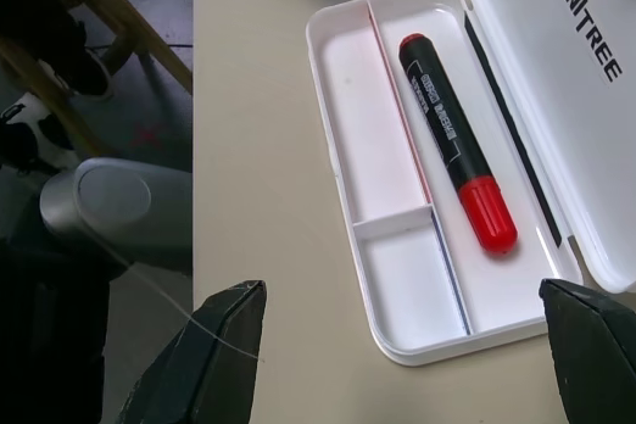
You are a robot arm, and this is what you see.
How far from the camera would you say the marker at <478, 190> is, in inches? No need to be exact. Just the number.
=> 8
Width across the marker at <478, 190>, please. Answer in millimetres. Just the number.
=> 16
